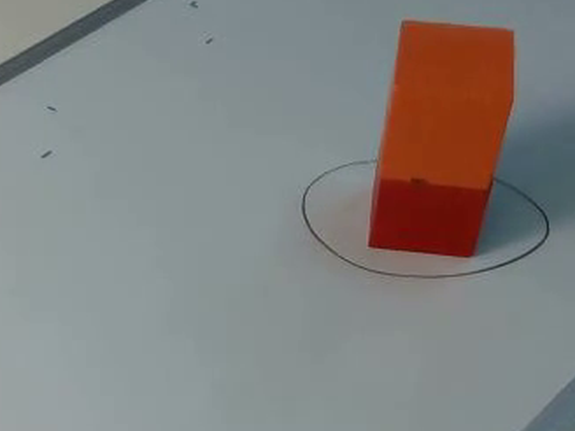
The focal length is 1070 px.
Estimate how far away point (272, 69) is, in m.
0.640
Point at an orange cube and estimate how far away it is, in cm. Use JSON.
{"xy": [453, 79], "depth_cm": 46.1}
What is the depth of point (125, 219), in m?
0.560
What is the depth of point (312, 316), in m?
0.508
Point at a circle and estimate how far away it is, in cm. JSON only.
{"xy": [339, 197], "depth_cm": 56.2}
